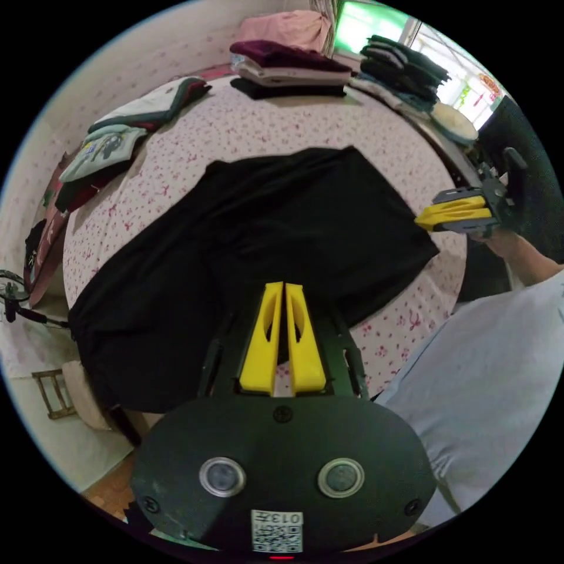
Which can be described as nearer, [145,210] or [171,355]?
[171,355]

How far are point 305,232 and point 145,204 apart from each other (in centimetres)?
34.3

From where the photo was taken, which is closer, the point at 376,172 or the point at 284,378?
the point at 284,378

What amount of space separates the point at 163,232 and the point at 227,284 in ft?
0.52

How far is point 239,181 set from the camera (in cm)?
24.1

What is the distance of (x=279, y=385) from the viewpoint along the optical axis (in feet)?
0.70

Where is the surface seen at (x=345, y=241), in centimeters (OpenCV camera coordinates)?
(9.5, -6.8, 23.7)

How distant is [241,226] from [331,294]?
163 mm

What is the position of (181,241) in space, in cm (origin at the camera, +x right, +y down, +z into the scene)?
(-16.4, -7.3, 23.2)

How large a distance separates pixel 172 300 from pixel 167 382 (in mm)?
134

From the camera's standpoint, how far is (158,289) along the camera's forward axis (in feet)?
0.72

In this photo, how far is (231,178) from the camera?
24.0 cm

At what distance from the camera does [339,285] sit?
222mm

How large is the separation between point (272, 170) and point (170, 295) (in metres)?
0.27

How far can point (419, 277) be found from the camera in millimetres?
251

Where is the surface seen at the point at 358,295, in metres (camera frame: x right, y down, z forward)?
(0.106, 0.013, 0.219)

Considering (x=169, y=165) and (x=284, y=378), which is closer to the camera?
(x=284, y=378)

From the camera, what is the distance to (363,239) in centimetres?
23.9

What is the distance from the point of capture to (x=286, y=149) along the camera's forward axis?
0.948 feet

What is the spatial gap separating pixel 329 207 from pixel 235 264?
0.573ft

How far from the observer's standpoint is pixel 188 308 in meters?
0.22
